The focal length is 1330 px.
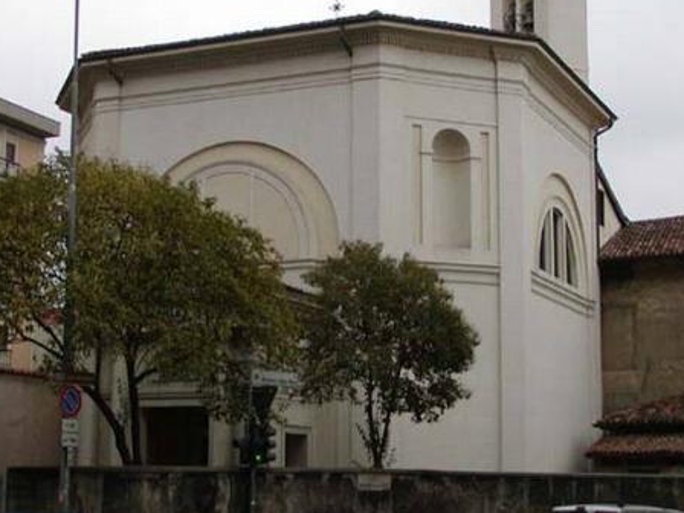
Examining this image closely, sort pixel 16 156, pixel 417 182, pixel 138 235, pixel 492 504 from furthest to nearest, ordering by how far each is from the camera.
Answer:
1. pixel 16 156
2. pixel 417 182
3. pixel 492 504
4. pixel 138 235

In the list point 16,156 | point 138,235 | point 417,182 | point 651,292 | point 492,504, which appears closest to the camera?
point 138,235

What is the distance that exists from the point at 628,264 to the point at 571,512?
25077mm

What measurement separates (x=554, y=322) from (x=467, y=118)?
7202 millimetres

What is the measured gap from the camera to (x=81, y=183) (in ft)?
84.4

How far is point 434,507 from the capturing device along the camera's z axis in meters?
28.9

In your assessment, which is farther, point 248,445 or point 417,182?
point 417,182

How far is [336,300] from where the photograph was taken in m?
29.6

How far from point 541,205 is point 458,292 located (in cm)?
513

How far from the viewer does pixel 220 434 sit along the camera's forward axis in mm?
31340

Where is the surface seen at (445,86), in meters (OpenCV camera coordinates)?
(2.85, -4.70, 36.76)

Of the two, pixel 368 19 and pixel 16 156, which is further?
pixel 16 156

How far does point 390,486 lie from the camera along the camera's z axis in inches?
1106

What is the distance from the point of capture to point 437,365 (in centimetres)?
2961

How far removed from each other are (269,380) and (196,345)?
1.56 meters

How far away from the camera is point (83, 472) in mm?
24973

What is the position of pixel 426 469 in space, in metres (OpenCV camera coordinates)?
(2.00, 5.04, 31.49)

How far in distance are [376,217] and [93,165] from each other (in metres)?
10.6

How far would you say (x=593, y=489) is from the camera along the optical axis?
33.7 meters

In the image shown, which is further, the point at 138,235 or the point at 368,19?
the point at 368,19

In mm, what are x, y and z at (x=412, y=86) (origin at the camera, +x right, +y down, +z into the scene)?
(1935, -4642, 36279)

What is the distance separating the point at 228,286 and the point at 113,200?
109 inches

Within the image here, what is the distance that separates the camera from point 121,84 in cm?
3903
